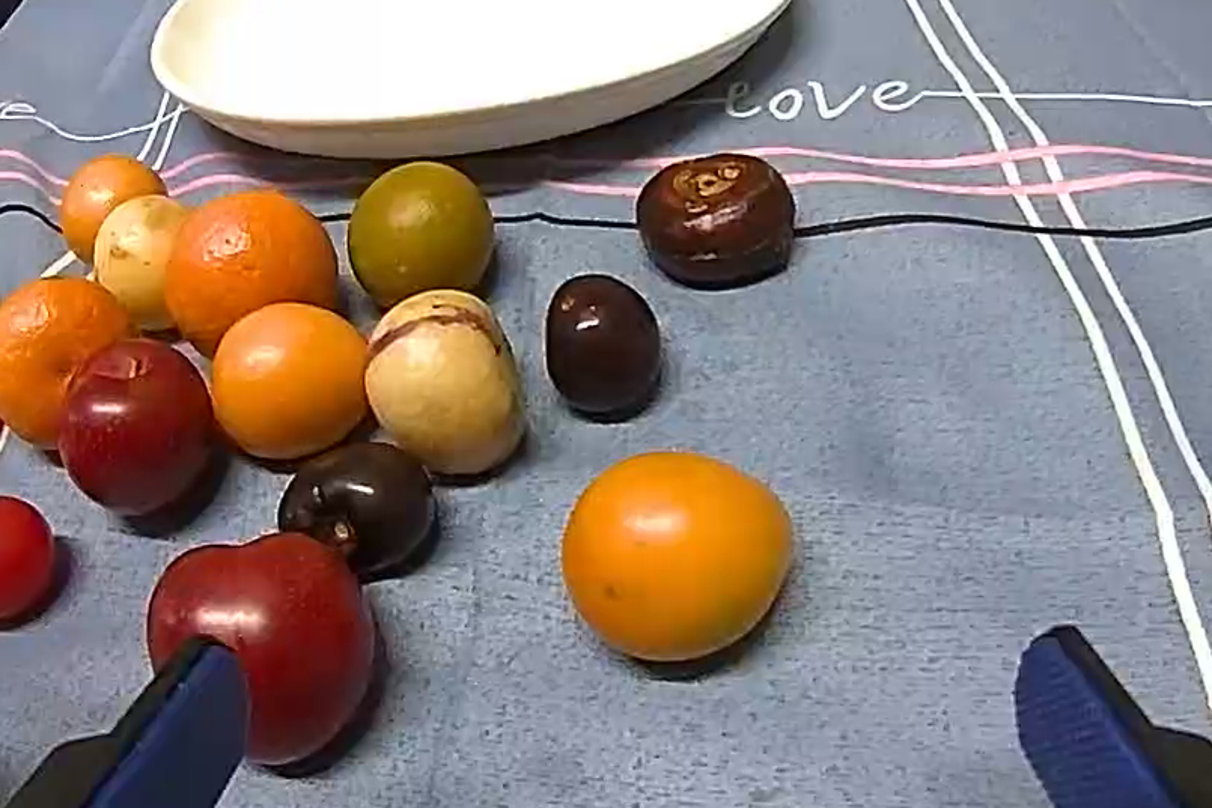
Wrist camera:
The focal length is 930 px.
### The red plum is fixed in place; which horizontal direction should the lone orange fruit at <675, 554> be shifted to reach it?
left

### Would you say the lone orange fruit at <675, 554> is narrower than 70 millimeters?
yes

